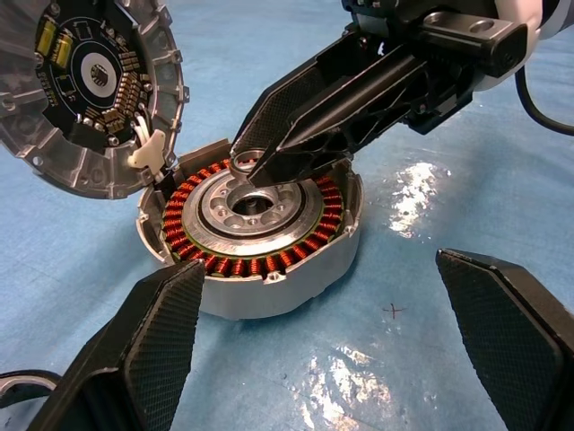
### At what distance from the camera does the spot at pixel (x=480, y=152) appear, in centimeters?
22.1 centimeters

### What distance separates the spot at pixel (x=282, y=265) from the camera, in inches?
5.2 inches

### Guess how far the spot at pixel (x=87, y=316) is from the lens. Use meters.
0.148 meters

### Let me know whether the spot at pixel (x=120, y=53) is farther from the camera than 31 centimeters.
no

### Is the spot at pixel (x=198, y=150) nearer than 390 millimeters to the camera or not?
yes

